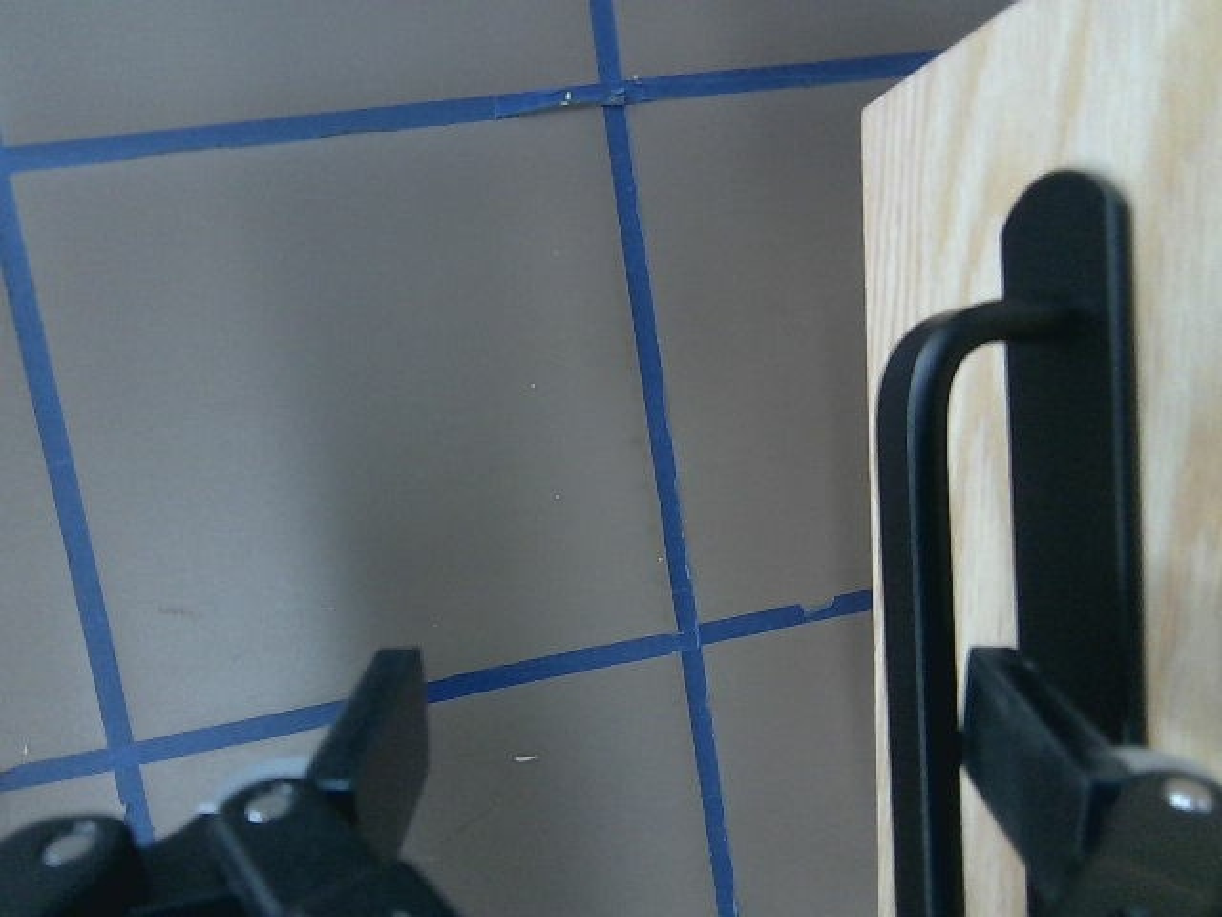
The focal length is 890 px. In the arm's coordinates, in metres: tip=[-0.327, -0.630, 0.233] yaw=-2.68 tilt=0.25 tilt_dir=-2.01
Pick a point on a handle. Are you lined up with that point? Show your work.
Handle: at (917, 631)
Going straight down, the gripper lands at: (562, 518)
Offset right in the picture ~ 0.031 m
Offset up in the picture ~ 0.011 m (measured parallel to the ground, though from here the point appears below the landing spot)
Picture right, in the arm's axes = (cos(yaw), sin(yaw)) = (cos(-2.68), sin(-2.68)) = (-0.895, -0.445)
Picture up, in the arm's axes = (-sin(yaw), cos(yaw)) = (0.445, -0.895)
Move = offset right * picture right + offset up * picture up = 0.031 * (-0.895, -0.445) + 0.011 * (0.445, -0.895) = (-0.023, -0.024) m
Target = tip + move = (-0.327, -0.630) + (-0.023, -0.024) = (-0.350, -0.654) m
Distance to move = sqrt((-0.023)**2 + (-0.024)**2) = 0.033 m
Lined up (within 0.02 m)? 0.033 >= 0.02, so no
